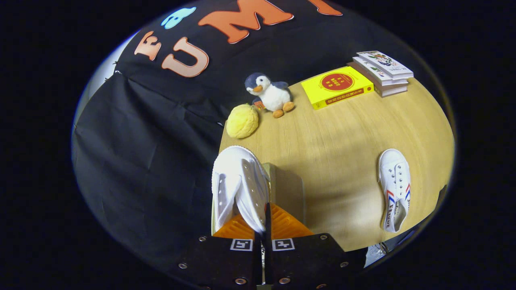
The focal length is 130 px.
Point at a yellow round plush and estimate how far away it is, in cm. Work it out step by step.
Location: (242, 121)
Edge pixels: (229, 115), (257, 129)
Apparent span = √((257 - 229)² + (129 - 115)²) = 31 px
True span ≈ 13.6 cm
Depth = focal length × true span / apparent span = 130 × 13.6 / 31 = 57.0 cm
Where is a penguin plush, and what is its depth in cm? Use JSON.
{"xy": [269, 94], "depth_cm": 46.4}
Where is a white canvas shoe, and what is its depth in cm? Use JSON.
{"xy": [238, 185], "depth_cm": 12.3}
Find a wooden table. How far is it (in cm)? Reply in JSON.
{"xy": [330, 153], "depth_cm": 34.3}
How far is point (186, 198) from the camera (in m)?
0.754
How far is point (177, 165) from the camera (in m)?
0.781
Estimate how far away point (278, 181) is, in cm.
24.7
